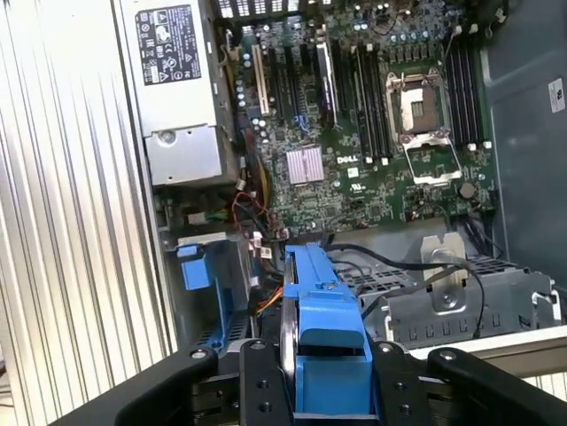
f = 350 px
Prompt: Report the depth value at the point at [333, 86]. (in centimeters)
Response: 38.4 cm

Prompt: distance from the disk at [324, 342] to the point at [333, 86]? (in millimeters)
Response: 337 mm

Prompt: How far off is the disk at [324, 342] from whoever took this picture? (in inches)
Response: 4.0 in

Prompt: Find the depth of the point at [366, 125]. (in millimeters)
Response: 452 mm

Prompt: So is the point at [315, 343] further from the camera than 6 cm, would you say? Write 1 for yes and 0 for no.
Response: 1

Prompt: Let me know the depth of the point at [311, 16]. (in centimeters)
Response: 44.8 cm

